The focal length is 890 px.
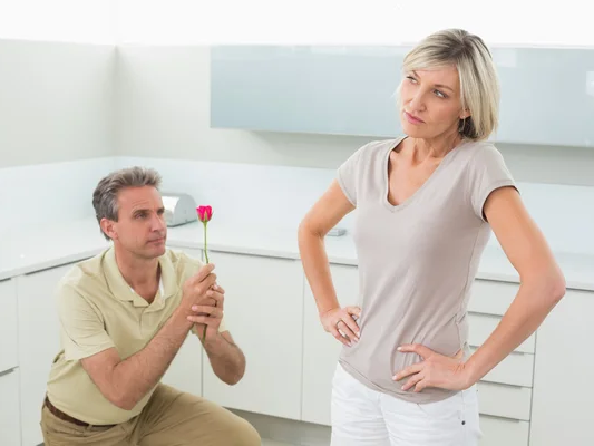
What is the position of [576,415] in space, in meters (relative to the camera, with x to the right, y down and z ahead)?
(0.98, 0.67, 3.12)

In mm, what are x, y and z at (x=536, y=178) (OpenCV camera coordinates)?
(977, -179, 3635)

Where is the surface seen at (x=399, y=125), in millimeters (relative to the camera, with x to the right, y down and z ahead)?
(389, -370, 3393)

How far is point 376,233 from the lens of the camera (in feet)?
5.87

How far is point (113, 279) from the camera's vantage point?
96.2 inches

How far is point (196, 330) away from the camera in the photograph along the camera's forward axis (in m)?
2.42

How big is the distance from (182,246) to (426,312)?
6.44 ft

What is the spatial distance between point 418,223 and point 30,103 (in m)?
2.58

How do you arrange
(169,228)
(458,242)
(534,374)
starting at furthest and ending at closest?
1. (169,228)
2. (534,374)
3. (458,242)

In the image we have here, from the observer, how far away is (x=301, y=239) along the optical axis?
218 centimetres

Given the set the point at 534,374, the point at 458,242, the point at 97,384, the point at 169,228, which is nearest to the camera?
the point at 458,242

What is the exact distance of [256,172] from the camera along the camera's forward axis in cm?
410

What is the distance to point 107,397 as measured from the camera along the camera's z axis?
2314 mm

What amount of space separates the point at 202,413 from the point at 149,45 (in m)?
2.20

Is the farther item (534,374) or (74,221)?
(74,221)

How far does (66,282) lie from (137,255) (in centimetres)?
21

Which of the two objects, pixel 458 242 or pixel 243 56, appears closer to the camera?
pixel 458 242

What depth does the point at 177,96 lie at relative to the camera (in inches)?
165

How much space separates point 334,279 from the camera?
3362 millimetres

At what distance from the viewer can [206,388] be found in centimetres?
367

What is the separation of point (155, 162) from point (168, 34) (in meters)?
0.61

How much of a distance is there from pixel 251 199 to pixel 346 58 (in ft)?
3.04

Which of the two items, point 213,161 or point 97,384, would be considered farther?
point 213,161
